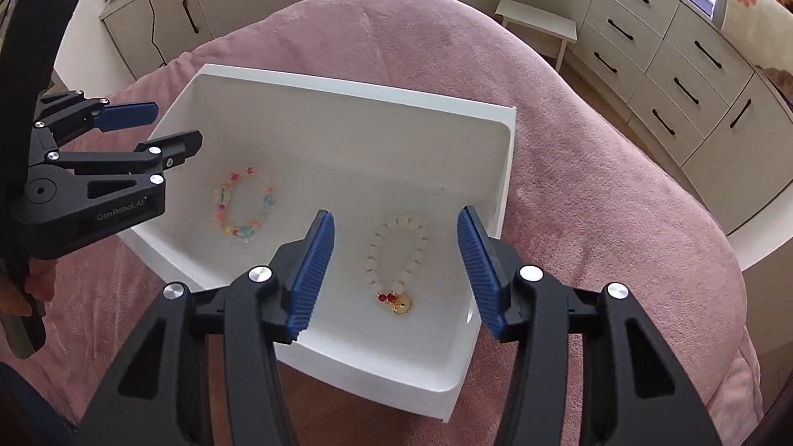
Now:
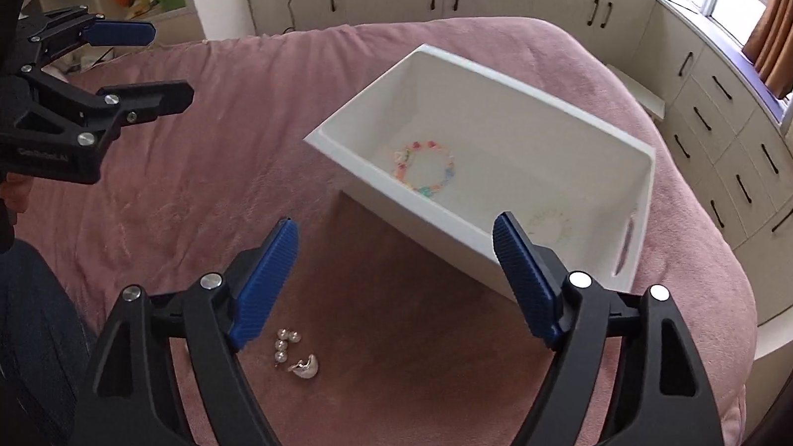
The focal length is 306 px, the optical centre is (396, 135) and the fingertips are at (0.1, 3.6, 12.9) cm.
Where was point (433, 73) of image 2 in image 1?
[222, 93]
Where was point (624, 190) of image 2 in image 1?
[486, 170]
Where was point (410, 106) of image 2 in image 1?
[218, 133]
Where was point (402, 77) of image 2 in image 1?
[189, 110]
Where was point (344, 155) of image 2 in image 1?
[130, 235]
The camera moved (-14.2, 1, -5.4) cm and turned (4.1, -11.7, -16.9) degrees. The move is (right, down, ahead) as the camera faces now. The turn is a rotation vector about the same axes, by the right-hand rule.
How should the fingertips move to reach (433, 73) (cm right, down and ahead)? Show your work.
Match in image 1: (222, 93)
Lens distortion: too large to triangulate
Depth by eye ≈ 34.3 cm
Right of the camera ≈ 4.3 cm
Down from the camera ≈ -7.2 cm
Offset = (right, down, depth) - fingertips = (4.3, -7.2, 34.3) - (0.1, 3.6, 12.9) = (4.2, -10.8, 21.4) cm
Between the fingers? no
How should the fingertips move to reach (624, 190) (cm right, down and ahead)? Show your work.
Match in image 1: (486, 170)
Lens distortion: too large to triangulate
Depth by eye ≈ 25.1 cm
Right of the camera ≈ 24.0 cm
Down from the camera ≈ 5.8 cm
Offset = (right, down, depth) - fingertips = (24.0, 5.8, 25.1) - (0.1, 3.6, 12.9) = (23.9, 2.2, 12.2) cm
Between the fingers? no
